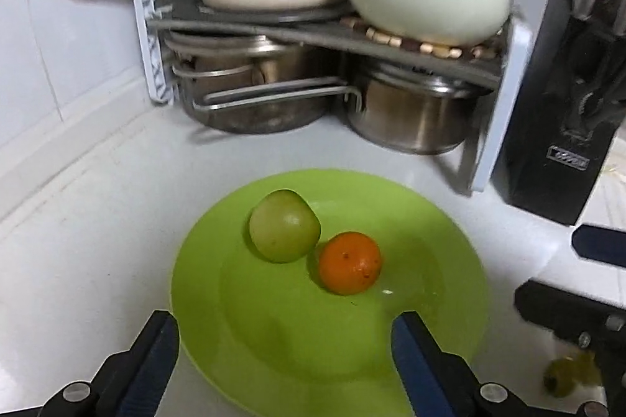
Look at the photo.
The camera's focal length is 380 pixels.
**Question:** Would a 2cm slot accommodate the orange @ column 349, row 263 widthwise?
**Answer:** No.

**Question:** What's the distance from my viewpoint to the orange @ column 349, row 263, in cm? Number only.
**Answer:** 24.4

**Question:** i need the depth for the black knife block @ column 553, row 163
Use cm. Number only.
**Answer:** 28.7

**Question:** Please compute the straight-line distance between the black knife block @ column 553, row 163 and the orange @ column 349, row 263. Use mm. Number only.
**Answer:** 225

